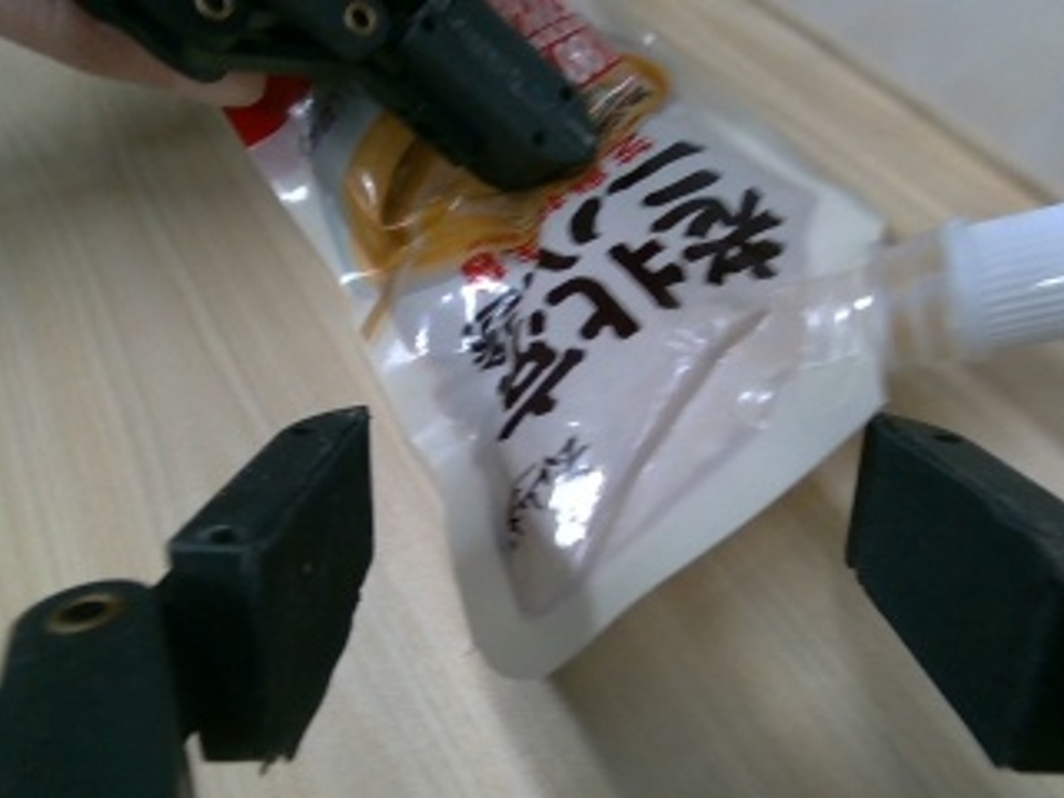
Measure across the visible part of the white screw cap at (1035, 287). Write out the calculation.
Actual span: about 1.8 cm
Endpoints: (1022, 214), (1046, 342)
Span in the image = sqrt((1046 - 1022)^2 + (342 - 214)^2) = 130 px
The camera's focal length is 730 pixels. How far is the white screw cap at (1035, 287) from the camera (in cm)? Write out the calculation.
Depth = focal length * actual span / span in the image = 730 * 1.8 / 130 = 10.1 cm
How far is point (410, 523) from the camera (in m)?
0.135
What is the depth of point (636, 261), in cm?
11.8
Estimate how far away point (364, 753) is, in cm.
12.1
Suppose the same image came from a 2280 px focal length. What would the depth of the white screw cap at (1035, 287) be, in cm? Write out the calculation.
Depth = focal length * actual span / span in the image = 2280 * 1.8 / 130 = 31.6 cm
